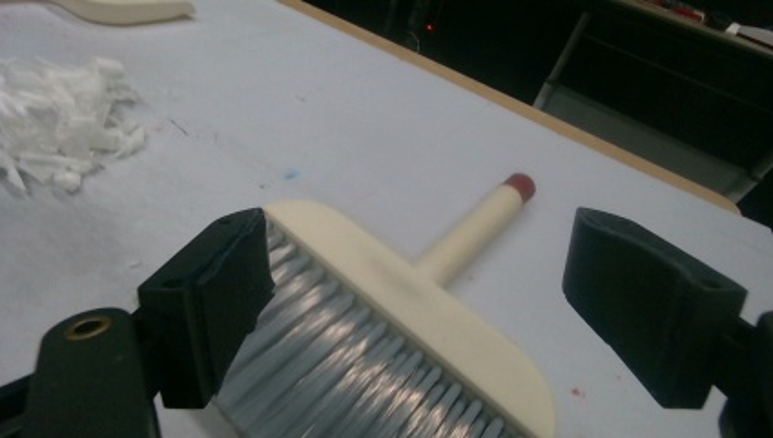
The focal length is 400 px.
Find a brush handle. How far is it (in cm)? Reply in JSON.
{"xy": [454, 250], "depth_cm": 24.0}
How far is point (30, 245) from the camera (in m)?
0.177
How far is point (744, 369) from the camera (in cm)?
6.0
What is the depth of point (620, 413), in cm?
18.8
